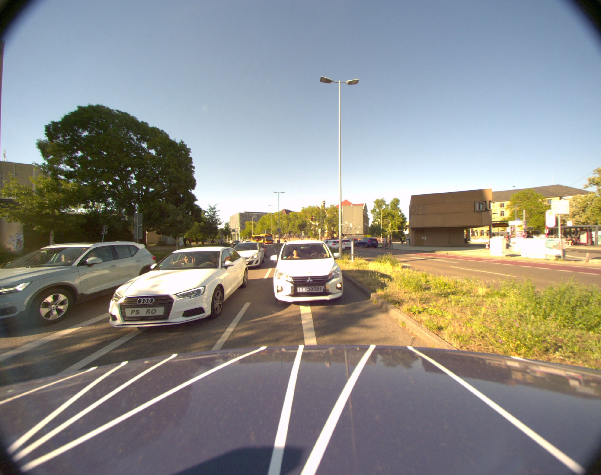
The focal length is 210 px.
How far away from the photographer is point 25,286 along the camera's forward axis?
3896 millimetres

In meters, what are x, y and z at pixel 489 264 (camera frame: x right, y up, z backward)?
(10.49, -1.38, -11.77)

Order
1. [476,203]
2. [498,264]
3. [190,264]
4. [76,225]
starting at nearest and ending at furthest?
1. [190,264]
2. [76,225]
3. [498,264]
4. [476,203]

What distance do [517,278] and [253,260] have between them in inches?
444

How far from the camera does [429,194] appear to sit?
29694 millimetres

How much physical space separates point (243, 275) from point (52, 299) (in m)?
3.91

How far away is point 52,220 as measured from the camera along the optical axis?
9.77m

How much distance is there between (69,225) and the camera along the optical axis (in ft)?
32.7

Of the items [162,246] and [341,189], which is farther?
[162,246]

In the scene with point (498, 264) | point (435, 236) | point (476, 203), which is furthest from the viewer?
point (435, 236)

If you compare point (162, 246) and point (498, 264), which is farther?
point (162, 246)

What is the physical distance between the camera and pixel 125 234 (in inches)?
1476

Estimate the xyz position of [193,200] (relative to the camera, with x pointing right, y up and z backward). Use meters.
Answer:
(-16.65, 6.11, -32.40)

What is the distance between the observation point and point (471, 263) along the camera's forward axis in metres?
12.4

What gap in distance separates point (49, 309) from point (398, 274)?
10406 millimetres

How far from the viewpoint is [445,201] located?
95.0 feet

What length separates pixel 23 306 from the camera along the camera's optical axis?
3767mm

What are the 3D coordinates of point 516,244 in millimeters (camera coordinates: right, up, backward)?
(19154, -420, -18859)

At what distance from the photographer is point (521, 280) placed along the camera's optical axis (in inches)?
308

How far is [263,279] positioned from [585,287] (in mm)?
10838

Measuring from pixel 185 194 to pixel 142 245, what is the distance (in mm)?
12862

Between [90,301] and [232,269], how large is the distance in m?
3.31

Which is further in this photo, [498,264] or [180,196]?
[180,196]
